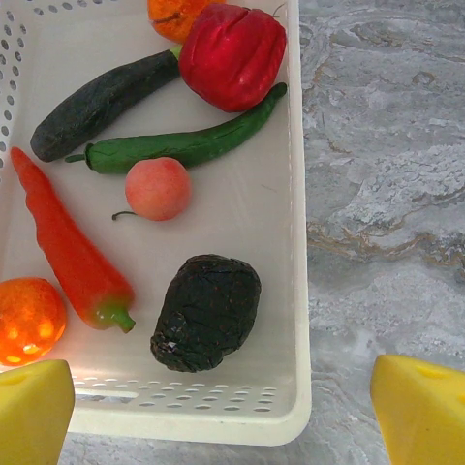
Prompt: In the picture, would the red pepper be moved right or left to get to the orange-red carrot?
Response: left

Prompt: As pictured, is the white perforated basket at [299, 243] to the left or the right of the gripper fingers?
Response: right

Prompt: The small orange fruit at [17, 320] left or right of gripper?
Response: left

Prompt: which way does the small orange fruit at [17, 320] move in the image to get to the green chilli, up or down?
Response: up

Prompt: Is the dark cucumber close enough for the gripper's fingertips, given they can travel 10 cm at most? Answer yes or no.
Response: No.

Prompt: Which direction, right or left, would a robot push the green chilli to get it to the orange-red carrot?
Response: left

